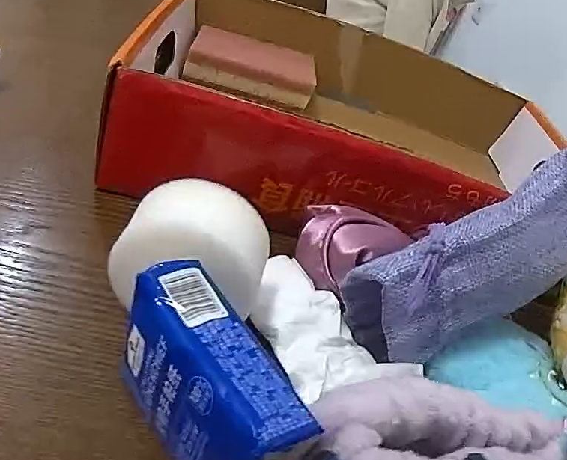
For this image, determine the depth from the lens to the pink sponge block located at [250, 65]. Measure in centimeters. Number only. 40.7
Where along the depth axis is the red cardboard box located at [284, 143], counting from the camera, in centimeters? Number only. 27.4
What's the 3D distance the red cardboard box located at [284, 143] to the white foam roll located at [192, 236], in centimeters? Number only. 9.3
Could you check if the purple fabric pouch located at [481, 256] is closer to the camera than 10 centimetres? No.
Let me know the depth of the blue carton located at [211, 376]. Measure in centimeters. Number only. 15.3
